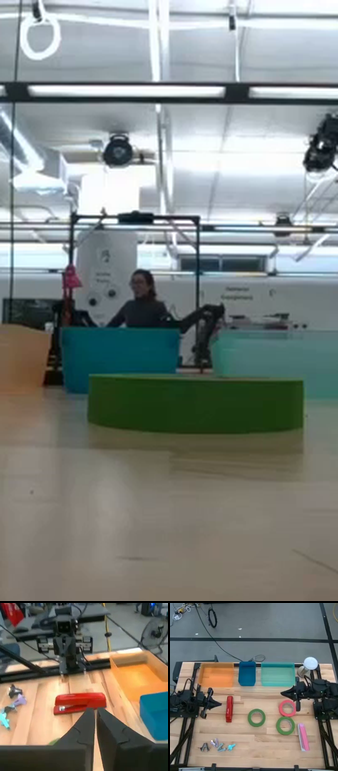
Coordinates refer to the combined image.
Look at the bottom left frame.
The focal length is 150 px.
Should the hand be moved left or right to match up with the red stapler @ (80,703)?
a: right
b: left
b
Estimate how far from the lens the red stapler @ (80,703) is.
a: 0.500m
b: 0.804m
a
